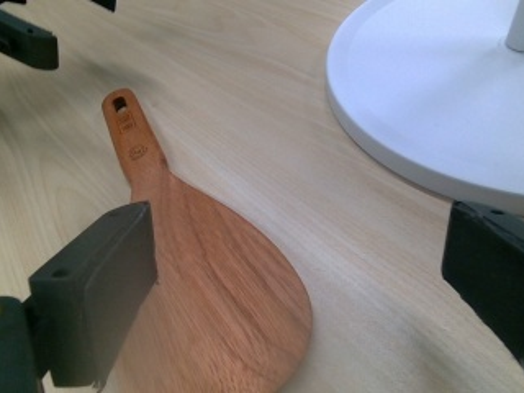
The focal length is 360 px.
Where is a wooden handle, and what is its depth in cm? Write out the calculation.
Location: (135, 143)
Endpoints: (115, 147), (151, 130)
Span in pixels = sqrt((151 - 115)^2 + (147 - 130)^2) = 40 px
Actual span ≈ 2.3 cm
Depth = focal length * actual span / span in pixels = 360 * 2.3 / 40 = 20.7 cm
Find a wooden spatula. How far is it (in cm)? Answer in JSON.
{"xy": [220, 334], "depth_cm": 13.0}
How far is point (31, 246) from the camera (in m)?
0.187
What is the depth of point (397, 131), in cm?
16.6
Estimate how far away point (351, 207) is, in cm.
15.9
